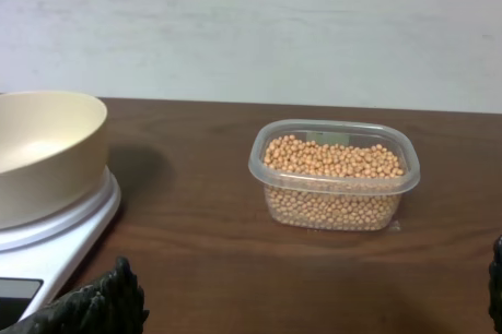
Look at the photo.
**From where this photo was taken, how far away is the bowl at (31, 133)?**
36.6 cm

**How far do I need to slide sideways to line up with the scale at (19, 260)?**
22.6 cm left

**The gripper needs to line up with the bowl at (31, 133); what side-to-side move does that take?**
28.6 cm left

